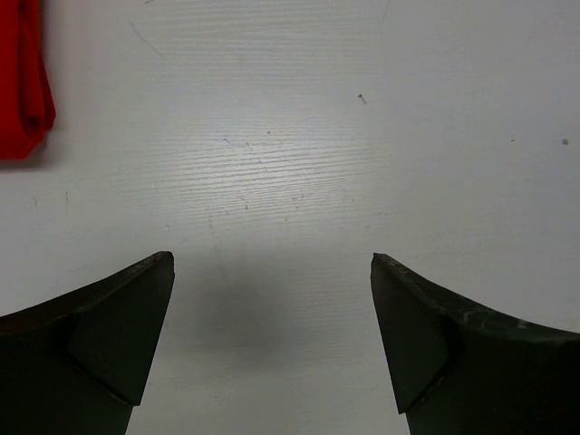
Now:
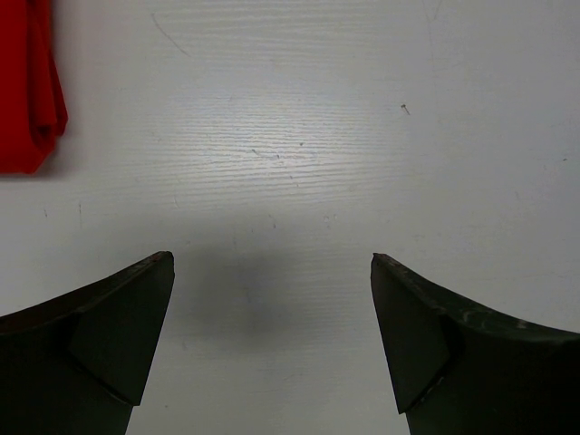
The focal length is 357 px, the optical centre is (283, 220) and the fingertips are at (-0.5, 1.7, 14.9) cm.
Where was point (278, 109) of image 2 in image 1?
[246, 102]
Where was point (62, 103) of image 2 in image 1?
[50, 99]
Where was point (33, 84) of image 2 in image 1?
[22, 78]
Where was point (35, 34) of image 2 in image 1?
[25, 35]
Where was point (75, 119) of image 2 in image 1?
[62, 115]
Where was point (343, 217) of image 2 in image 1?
[311, 198]
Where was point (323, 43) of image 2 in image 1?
[285, 43]
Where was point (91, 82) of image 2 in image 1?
[76, 81]
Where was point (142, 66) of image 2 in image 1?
[123, 67]
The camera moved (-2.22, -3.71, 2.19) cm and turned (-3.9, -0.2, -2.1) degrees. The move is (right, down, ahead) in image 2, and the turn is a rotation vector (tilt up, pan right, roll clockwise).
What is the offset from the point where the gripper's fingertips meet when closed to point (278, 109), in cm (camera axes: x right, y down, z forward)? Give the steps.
Match in image 1: (246, 102)
Lens distortion: small
Corrected for the turn = (246, 102) rotated by (3.9, 0.2, 2.1) degrees = (251, 73)
Disparity in y = 73 - 109 = -36 px
Pixels from centre = 73 - 220 = -147 px
Depth = (focal length × move down - pixels from centre × move ahead) / disparity = (357 × (-3.71) - (-147) × 2.19) / (-36) = (-1324.47 - (-321.93)) / (-36) = -1002.54 / (-36) = 27.8 cm
Right of the camera = (x - centre x) × depth / focal length = (278 - 283) × 27.8 / 357 = -0.4 cm
Down from the camera = (y - centre y) × depth / focal length = (109 - 220) × 27.8 / 357 = -8.6 cm
Offset = (right, down, depth) - fingertips = (-0.4, -8.6, 27.8) - (-0.5, 1.7, 14.9) = (0.1, -10.3, 12.9) cm
If I closed now, would that point be between the fingertips? no
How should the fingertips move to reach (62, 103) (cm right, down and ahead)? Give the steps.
Match in image 1: (50, 99)
Lens distortion: small
Corrected for the turn = (50, 99) rotated by (3.9, 0.2, 2.1) degrees = (51, 63)
Disparity in y = 63 - 103 = -40 px
Pixels from centre = 63 - 220 = -157 px
Depth = (focal length × move down - pixels from centre × move ahead) / disparity = (357 × (-3.71) - (-157) × 2.19) / (-40) = (-1324.47 - (-343.83)) / (-40) = -980.64 / (-40) = 24.5 cm
Right of the camera ≈ -15.4 cm
Down from the camera ≈ -8.1 cm
Offset = (right, down, depth) - fingertips = (-15.4, -8.1, 24.5) - (-0.5, 1.7, 14.9) = (-14.9, -9.8, 9.6) cm
If I closed now, would that point be between the fingertips? no
